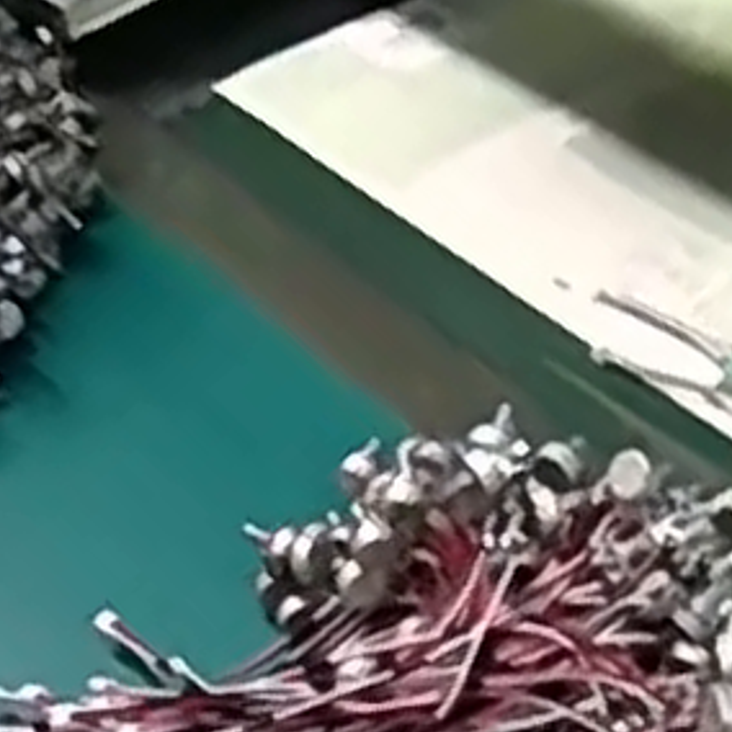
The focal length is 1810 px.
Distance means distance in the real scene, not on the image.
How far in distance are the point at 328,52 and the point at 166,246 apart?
0.627ft

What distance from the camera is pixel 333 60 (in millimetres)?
939

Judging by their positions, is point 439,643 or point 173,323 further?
point 173,323

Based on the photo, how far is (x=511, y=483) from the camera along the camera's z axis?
1.872ft

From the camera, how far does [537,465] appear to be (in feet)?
1.889

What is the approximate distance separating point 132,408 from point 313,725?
220 millimetres

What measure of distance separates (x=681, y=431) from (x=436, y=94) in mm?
232

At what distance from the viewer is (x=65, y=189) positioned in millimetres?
816

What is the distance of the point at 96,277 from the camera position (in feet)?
2.655

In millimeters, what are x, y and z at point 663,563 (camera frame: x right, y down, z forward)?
(90, 60, 546)

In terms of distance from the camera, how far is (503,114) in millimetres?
896

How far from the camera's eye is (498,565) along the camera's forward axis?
553 mm

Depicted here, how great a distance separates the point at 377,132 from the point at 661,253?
0.500ft

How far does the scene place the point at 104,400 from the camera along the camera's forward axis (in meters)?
0.743

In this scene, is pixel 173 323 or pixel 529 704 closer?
pixel 529 704

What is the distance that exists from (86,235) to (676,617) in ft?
1.239

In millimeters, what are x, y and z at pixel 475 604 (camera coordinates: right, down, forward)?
(34, 73, 552)

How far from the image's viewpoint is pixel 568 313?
0.775 meters

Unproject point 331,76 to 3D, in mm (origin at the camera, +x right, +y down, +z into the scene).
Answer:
(-17, -146, 927)

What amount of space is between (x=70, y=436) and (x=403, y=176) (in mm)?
204
